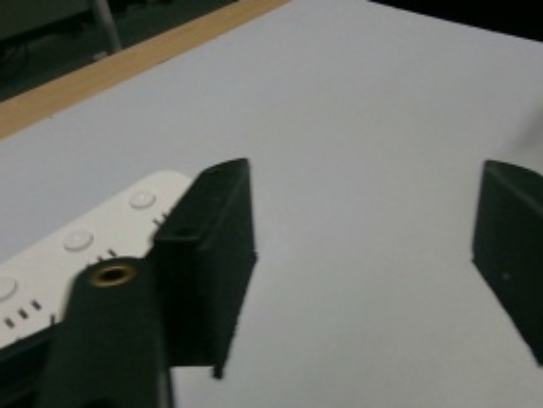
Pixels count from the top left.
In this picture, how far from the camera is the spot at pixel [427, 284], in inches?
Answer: Around 10.1 in.
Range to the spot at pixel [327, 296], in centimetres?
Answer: Around 25.7 cm.
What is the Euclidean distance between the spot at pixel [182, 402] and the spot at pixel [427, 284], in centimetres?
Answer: Around 14.7 cm.
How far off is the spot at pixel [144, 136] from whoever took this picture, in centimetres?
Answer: Around 39.3 cm.
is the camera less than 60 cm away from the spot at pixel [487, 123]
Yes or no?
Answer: Yes.
